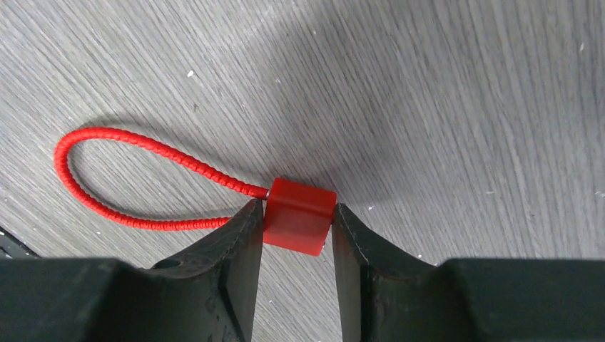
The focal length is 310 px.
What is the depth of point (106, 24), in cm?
12.0
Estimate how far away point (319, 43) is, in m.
0.117
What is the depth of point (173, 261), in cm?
7.7
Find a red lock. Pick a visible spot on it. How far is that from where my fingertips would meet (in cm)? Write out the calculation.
Where the fingertips would meet: pixel (297, 206), depth ≈ 14.9 cm
Red lock: pixel (301, 204), depth ≈ 13.9 cm
Ahead = object depth - fingertip depth = 13.9 - 14.9 = -1.0 cm
Right of the fingertips ≈ 0.2 cm
Down from the fingertips ≈ -0.2 cm
Total distance = √(ahead² + right² + down²) = √((-1.0)² + 0.2² + (-0.2)²) = 1.0 cm
